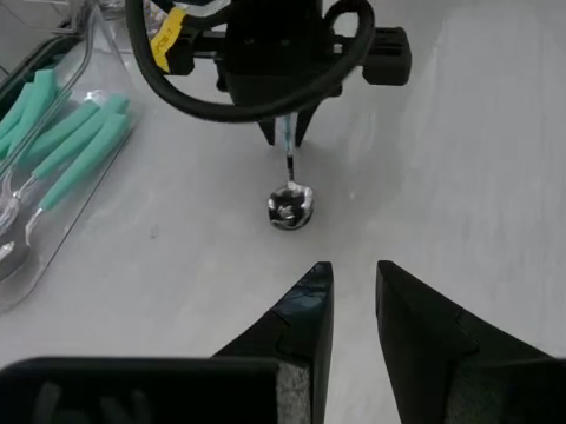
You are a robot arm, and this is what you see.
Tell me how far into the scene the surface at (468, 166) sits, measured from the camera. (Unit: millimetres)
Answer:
311 mm
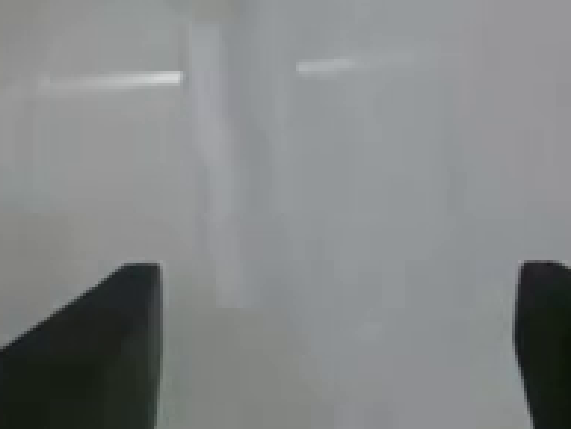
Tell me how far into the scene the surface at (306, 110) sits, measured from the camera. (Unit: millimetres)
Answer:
200 mm
